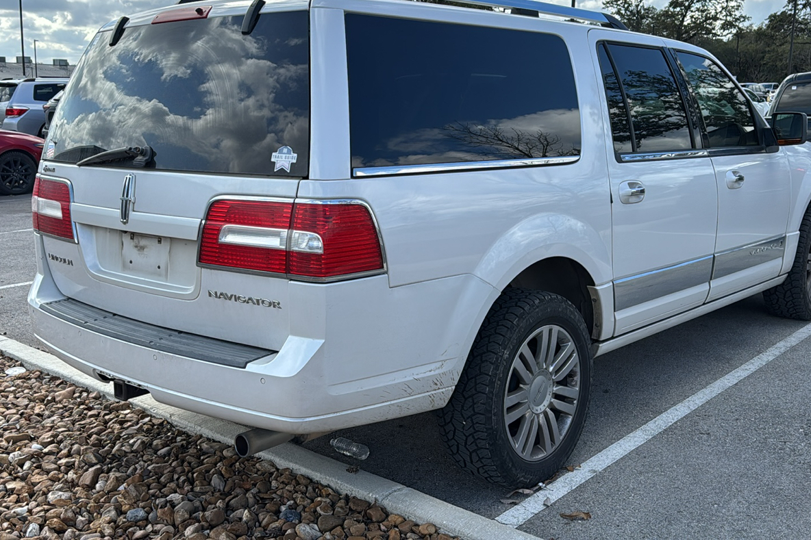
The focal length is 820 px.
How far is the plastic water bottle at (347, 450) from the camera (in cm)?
327.7
